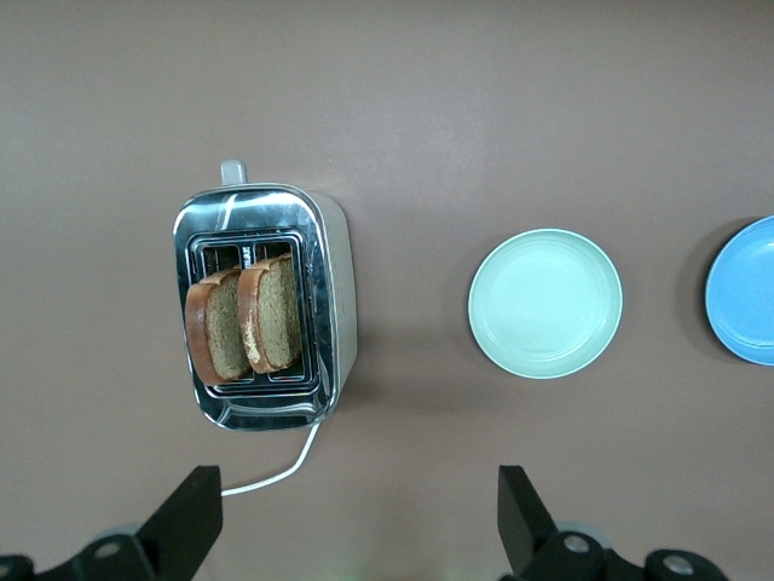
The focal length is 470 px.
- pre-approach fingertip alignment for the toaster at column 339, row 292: left: 0.045 m; up: 0.036 m
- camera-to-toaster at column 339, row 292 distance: 0.502 m
